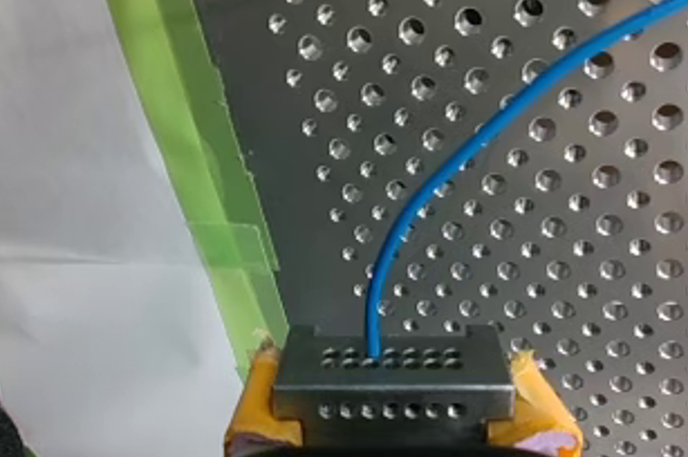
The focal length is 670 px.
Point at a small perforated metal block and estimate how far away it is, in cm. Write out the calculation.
Position in the image: (395, 370)
Edge pixels: (274, 387), (511, 384)
Apparent span = sqrt((511 - 274)^2 + (387 - 384)^2) = 237 px
Physical span ≈ 4.0 cm
Depth = focal length * physical span / apparent span = 670 * 4.0 / 237 = 11.3 cm
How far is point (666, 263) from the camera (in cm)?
25.5
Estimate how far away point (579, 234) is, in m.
0.258
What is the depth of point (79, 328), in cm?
41.9
